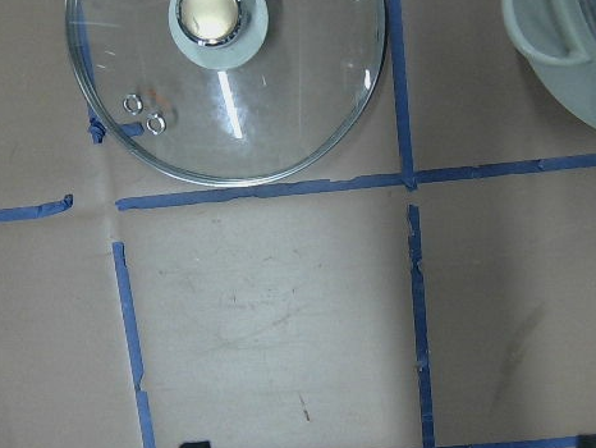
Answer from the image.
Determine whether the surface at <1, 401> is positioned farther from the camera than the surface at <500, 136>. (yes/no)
Yes

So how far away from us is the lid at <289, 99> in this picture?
0.465 meters

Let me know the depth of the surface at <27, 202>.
0.496 meters

